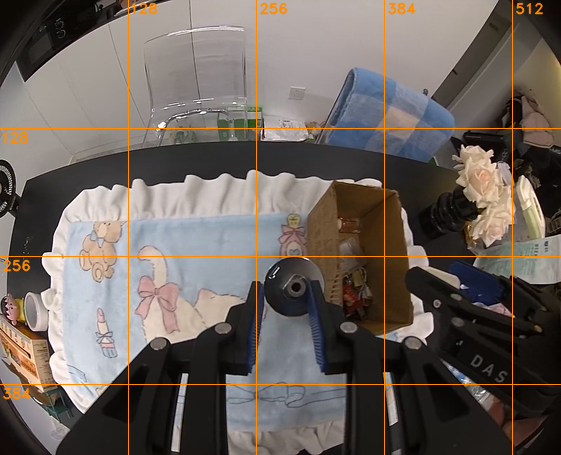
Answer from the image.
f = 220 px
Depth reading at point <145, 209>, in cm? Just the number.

35.1

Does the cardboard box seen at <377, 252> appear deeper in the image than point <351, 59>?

no

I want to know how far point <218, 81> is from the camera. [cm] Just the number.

92.0

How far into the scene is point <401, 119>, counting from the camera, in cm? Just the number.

55.5

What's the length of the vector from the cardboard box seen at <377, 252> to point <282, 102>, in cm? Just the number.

116.2

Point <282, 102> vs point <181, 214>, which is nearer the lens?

point <181, 214>

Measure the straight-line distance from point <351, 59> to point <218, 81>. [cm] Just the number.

72.6

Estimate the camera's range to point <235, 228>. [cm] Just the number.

37.6

